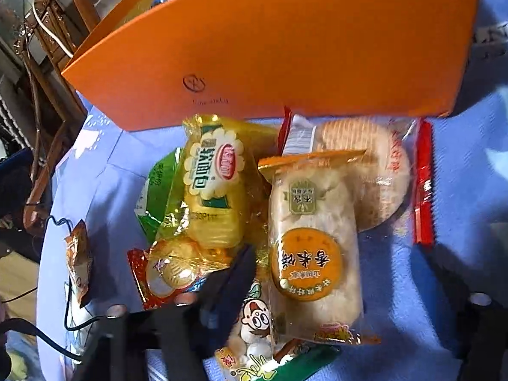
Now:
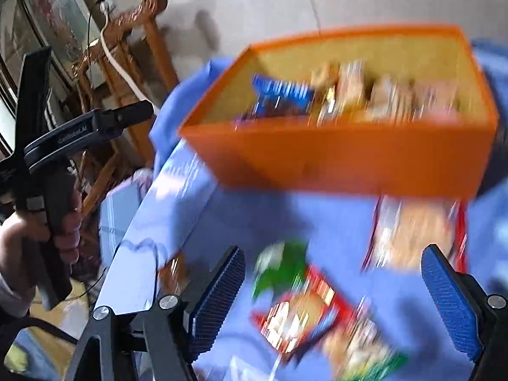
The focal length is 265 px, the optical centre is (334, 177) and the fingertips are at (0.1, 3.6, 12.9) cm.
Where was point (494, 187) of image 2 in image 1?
[479, 102]
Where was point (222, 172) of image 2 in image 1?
[117, 115]
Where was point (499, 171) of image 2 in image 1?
[485, 81]
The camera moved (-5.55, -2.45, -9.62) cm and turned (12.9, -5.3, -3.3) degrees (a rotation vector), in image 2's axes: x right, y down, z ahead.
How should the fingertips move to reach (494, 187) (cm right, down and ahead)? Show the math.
Same point in image 1: (479, 102)
Lens distortion: too large to triangulate
Depth by eye ≈ 26.1 cm
Right of the camera ≈ 18.1 cm
Down from the camera ≈ 1.1 cm
Offset = (right, down, depth) − fingertips = (18.1, 1.1, 26.1) − (0.1, 3.6, 12.9) = (18.0, -2.5, 13.2) cm
Is that point where the fingertips would close? no
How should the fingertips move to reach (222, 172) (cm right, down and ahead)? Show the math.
Same point in image 1: (117, 115)
Lens distortion: too large to triangulate
Depth by eye ≈ 32.3 cm
Right of the camera ≈ -14.5 cm
Down from the camera ≈ -0.7 cm
Offset = (right, down, depth) − fingertips = (-14.5, -0.7, 32.3) − (0.1, 3.6, 12.9) = (-14.6, -4.3, 19.4) cm
Is that point where the fingertips would close? no
